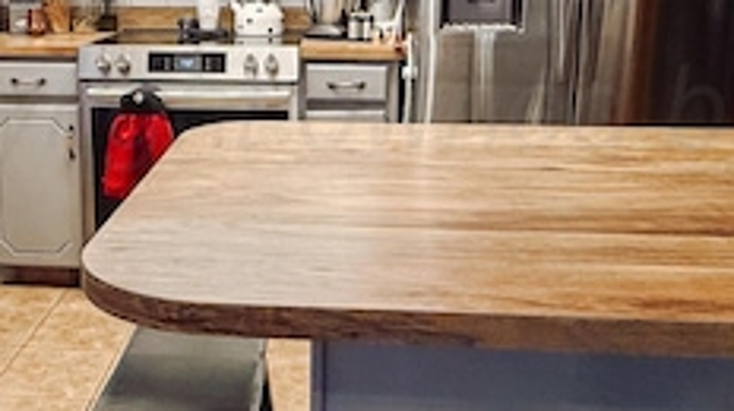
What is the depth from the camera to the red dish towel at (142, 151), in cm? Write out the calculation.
Opposite edges: (124, 112), (124, 199)
Physical span across the view ≈ 30.5 cm
Span in pixels = 199 − 112 = 87 px
Focal length ≈ 870 px
Distance from the camera = focal length × physical span ÷ span in pixels = 870 × 30.5 ÷ 87 = 305.0 cm
